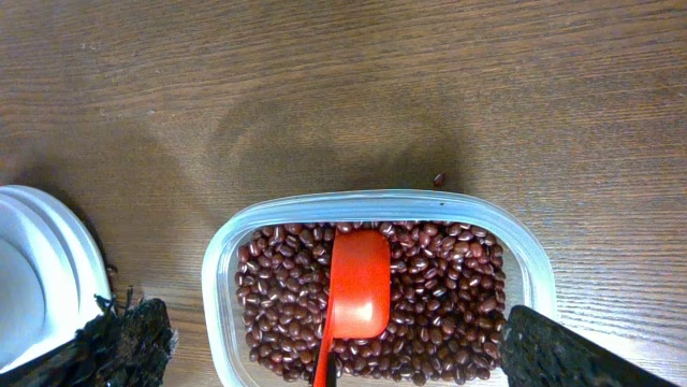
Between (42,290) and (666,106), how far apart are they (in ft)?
1.34

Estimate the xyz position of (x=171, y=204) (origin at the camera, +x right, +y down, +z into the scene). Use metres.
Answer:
(-0.128, 0.009, 0.263)

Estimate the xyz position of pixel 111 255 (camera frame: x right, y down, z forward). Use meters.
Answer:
(-0.189, 0.052, 0.284)

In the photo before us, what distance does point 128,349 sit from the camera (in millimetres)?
77

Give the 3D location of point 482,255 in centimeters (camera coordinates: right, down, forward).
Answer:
(6.9, 3.1, 16.9)

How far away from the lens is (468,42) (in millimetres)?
198

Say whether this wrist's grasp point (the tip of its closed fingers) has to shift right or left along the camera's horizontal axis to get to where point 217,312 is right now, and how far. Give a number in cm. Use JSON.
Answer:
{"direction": "left", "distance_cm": 6.2}

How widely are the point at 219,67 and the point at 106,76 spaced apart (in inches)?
3.84

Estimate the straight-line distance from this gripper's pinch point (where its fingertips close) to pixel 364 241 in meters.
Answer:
0.08

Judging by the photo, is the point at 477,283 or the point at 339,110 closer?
the point at 477,283

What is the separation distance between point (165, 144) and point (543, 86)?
0.25 m

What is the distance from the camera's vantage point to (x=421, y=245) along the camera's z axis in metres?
0.18

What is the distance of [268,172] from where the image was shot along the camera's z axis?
239mm

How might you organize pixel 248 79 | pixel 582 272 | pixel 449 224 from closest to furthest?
pixel 449 224
pixel 582 272
pixel 248 79

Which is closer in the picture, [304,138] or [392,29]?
[392,29]

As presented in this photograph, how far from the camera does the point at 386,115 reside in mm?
214

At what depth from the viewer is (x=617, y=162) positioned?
18.7 cm

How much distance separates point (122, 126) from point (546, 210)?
0.30 metres

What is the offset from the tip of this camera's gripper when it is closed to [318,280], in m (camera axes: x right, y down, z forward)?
(-0.011, 0.009, 0.082)

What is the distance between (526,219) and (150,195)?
26.3cm

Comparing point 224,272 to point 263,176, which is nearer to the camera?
point 224,272

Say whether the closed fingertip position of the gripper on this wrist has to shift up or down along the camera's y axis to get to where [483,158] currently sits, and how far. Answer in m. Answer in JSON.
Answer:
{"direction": "up", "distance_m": 0.055}

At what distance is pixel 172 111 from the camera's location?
0.25 metres

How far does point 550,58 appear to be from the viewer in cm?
18.9

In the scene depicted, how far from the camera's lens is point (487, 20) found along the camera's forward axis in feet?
0.64

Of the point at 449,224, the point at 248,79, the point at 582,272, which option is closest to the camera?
the point at 449,224

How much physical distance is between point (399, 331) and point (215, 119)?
18.3 centimetres
